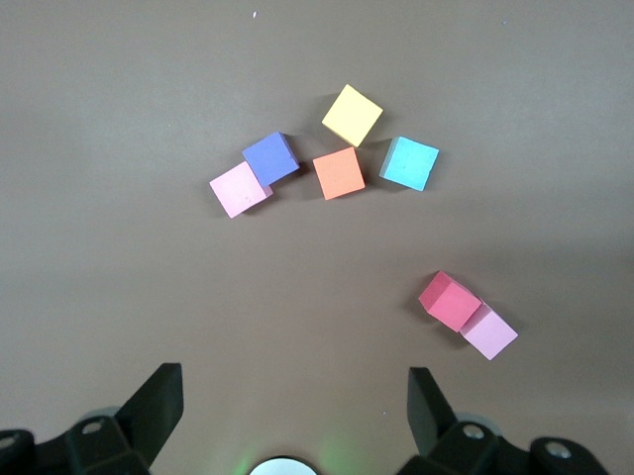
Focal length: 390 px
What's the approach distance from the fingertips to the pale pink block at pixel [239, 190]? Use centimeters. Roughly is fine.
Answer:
40 cm
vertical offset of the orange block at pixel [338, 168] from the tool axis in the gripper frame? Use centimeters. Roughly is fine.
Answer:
Up by 13 cm
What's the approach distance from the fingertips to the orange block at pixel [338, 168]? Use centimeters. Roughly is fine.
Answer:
39 cm
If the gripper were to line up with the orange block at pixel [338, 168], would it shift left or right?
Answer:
Right
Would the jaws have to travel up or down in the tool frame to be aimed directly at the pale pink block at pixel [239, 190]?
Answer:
Up
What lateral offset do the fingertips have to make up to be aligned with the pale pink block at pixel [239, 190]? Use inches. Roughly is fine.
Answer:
Left by 4 in
